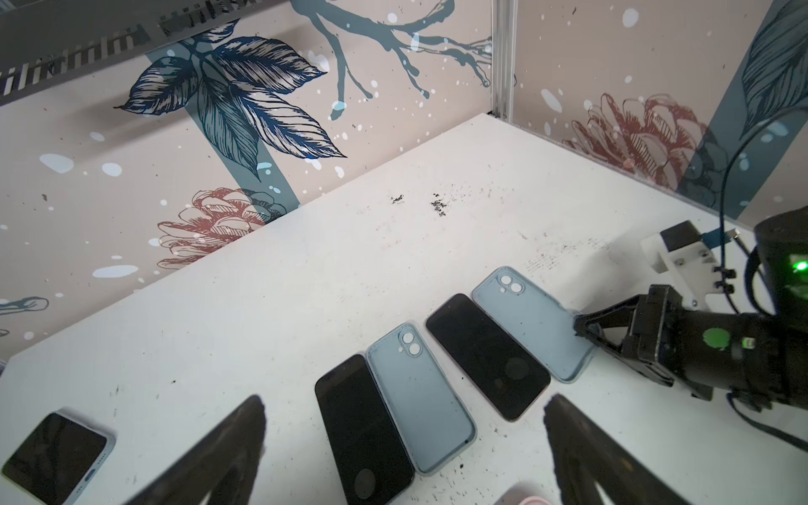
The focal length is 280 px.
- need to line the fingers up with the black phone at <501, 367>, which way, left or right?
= right
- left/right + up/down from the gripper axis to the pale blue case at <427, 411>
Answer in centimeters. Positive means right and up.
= 3.1, -21.4
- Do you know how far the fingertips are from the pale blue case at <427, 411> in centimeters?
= 26.2
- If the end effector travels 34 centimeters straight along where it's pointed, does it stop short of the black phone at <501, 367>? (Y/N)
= N
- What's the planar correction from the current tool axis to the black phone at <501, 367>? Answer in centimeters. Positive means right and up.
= 11.9, -18.2
